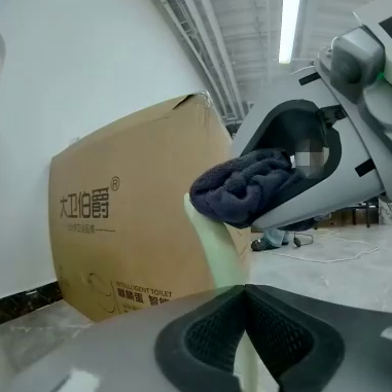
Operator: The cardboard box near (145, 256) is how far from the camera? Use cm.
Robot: about 33.8 centimetres
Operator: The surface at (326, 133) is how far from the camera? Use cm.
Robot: about 8.4 centimetres
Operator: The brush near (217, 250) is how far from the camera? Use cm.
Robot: about 10.8 centimetres
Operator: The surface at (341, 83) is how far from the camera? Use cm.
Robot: about 6.6 centimetres
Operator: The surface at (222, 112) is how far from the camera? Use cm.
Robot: about 327.8 centimetres
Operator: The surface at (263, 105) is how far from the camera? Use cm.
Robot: about 11.4 centimetres
